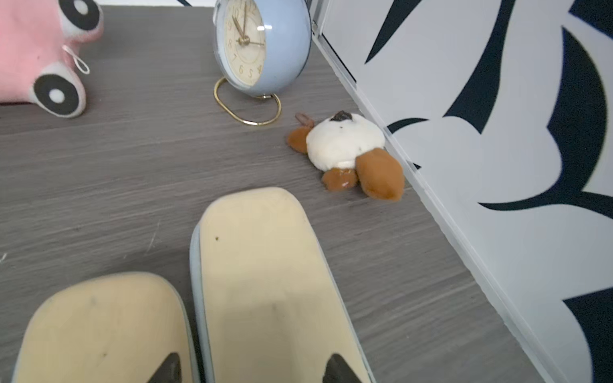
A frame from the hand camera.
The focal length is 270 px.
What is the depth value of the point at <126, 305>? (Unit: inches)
4.3in from the camera.
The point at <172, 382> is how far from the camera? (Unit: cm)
Its depth is about 7.2cm.
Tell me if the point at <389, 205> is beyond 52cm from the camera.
no
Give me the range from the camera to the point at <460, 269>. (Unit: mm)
241mm from the camera.
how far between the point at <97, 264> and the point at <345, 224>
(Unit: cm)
~18.2cm
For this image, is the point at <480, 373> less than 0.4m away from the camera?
yes
